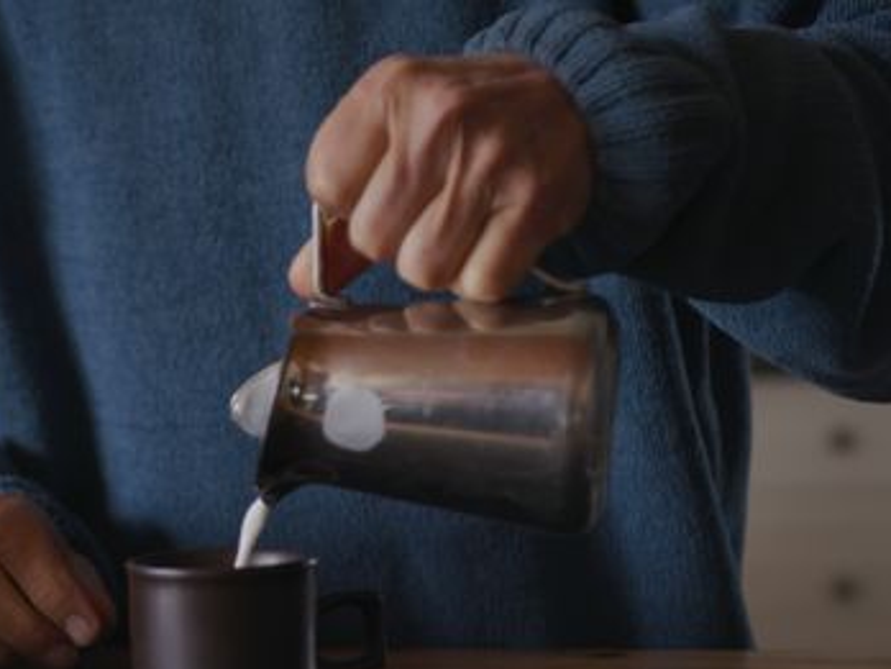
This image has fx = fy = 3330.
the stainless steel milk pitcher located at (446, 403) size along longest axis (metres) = 0.14
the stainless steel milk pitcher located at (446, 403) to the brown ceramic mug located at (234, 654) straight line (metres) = 0.15
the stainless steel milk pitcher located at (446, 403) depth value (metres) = 1.23
